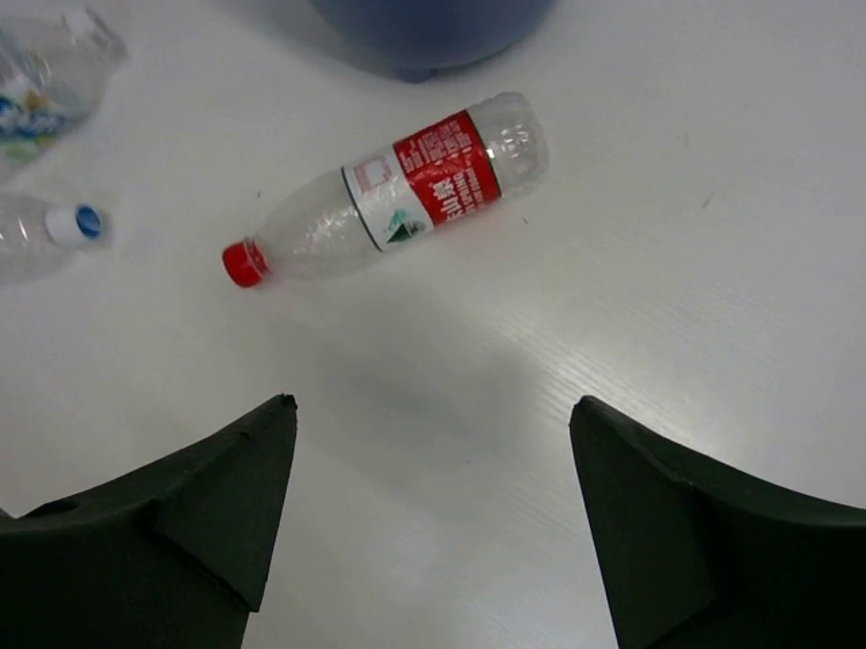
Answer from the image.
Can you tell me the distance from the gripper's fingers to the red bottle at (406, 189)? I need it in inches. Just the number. 8.5
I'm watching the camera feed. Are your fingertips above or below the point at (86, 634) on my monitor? above
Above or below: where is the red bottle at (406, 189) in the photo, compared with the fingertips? above
